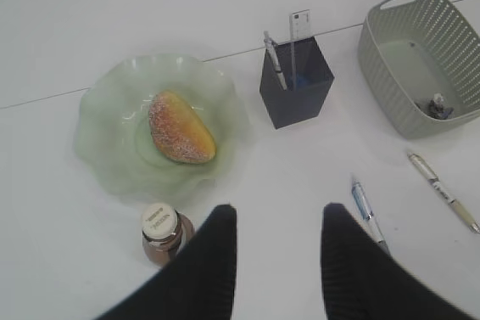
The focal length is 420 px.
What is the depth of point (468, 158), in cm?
64.5
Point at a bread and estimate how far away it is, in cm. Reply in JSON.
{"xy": [181, 137], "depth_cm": 54.1}
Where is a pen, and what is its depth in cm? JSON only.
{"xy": [417, 160], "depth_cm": 62.8}
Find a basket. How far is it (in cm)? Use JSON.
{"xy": [421, 51], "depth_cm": 72.9}
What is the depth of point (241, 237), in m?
0.555
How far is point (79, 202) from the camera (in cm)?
55.5
